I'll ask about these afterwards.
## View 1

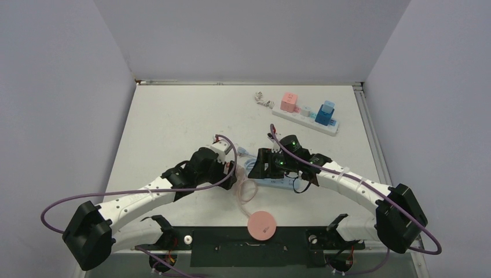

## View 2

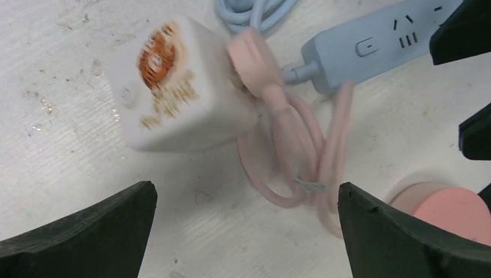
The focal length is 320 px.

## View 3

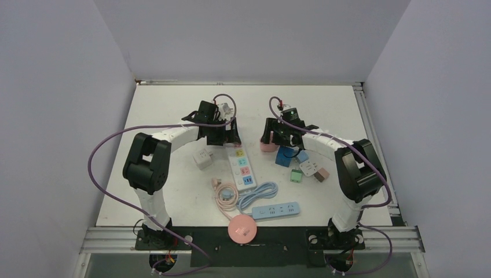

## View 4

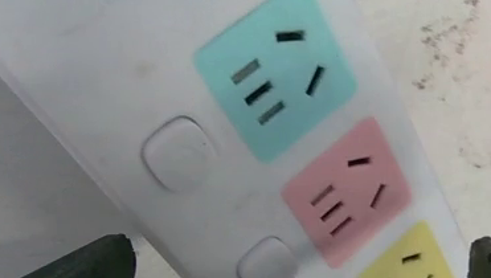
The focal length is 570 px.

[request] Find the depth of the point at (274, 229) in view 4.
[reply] 15.2cm from the camera.
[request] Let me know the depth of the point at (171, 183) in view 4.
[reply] Approximately 13.7cm.
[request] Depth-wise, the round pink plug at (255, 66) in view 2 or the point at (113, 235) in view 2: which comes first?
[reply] That's the point at (113, 235) in view 2.
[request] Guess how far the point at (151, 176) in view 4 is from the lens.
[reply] It's 13.5cm away.
